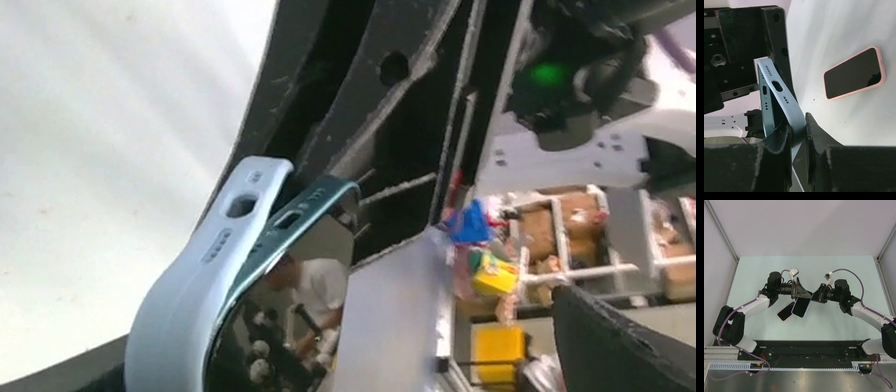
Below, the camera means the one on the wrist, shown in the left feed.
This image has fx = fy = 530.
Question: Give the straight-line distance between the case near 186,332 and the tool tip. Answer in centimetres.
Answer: 7.5 cm.

